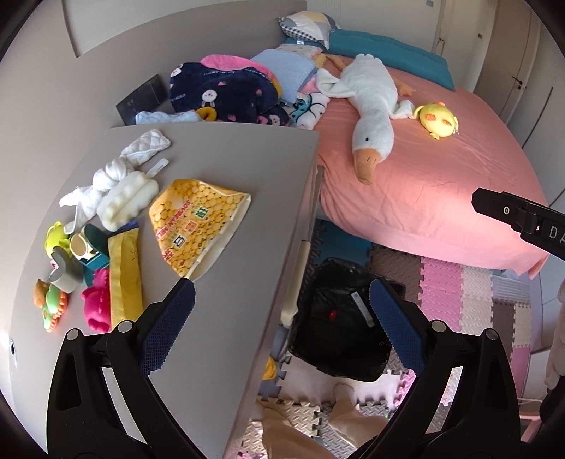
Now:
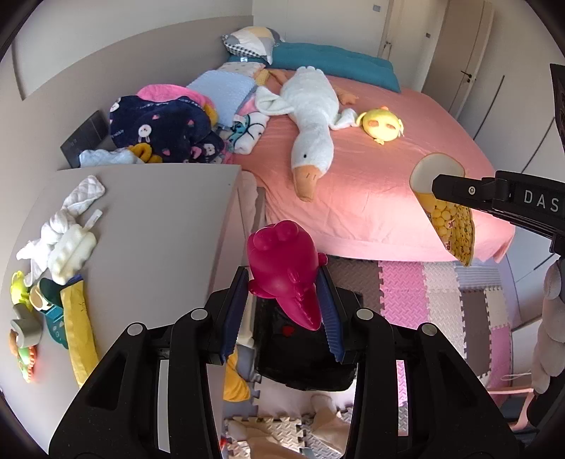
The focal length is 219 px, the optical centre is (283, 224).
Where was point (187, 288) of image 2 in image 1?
[265, 243]
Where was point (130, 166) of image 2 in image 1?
[199, 124]
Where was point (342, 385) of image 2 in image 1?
[371, 376]
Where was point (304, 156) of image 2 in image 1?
[366, 140]
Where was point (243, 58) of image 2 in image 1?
[299, 41]
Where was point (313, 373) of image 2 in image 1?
[344, 360]
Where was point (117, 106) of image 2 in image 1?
[178, 71]
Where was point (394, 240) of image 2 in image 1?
[440, 237]
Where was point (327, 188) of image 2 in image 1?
[384, 174]
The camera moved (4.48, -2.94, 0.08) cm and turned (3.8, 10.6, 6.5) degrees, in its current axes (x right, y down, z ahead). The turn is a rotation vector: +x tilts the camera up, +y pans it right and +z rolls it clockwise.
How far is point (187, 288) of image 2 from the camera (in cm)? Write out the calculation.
Match in image 1: (265, 243)
Lens distortion: too large to triangulate
Depth ≈ 19.5 cm
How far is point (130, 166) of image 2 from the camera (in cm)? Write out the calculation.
Match in image 1: (199, 124)
Lens distortion: too large to triangulate
Depth ≈ 29.0 cm
